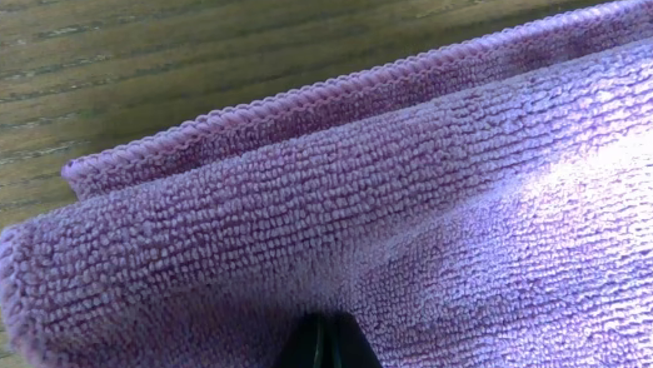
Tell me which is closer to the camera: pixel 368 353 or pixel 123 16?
pixel 368 353

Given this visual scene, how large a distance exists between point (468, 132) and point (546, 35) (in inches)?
1.49

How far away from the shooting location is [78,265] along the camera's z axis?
6.6 cm

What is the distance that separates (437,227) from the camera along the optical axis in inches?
3.44

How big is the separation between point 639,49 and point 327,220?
0.077m

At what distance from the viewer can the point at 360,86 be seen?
0.089 m

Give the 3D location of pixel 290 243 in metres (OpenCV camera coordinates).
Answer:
(-0.007, 0.011, 0.075)

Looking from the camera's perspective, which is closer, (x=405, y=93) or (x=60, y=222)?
(x=60, y=222)

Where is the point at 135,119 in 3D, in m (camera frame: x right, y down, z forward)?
(-0.044, -0.015, 0.093)

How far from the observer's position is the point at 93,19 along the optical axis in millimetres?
91

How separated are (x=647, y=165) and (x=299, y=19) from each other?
0.087 metres

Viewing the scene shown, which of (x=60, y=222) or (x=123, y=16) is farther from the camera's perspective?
(x=123, y=16)

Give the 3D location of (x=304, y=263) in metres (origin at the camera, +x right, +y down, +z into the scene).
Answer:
(-0.004, 0.015, 0.077)

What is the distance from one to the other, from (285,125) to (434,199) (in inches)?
1.36

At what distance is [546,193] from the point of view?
0.090 metres

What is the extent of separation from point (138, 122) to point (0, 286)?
4.3 centimetres

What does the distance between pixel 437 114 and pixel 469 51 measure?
0.023 m

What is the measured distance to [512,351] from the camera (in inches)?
3.73

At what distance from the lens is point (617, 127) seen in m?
0.084

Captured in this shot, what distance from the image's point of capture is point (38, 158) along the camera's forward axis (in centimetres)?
9.0

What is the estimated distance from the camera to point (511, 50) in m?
0.094
